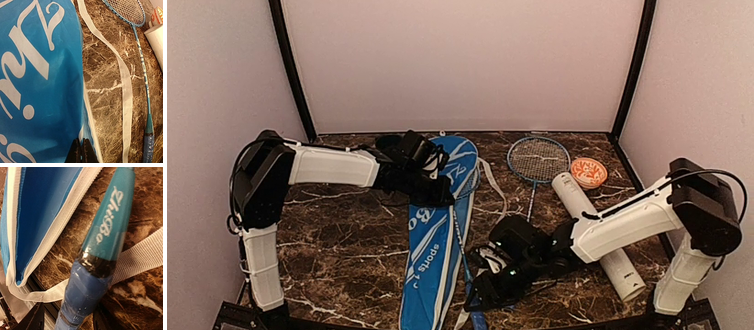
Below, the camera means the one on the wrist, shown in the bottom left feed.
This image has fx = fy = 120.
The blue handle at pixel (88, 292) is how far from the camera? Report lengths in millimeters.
59
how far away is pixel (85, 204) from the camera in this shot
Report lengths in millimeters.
80
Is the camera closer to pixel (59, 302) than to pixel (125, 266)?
No
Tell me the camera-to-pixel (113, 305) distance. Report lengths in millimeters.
85
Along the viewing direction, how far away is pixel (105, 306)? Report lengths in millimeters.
91
